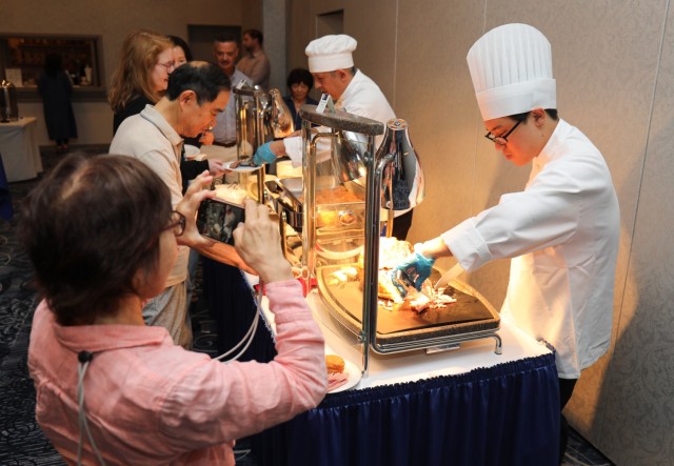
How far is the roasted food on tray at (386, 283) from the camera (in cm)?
142.2
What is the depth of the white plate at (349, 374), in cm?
122.8
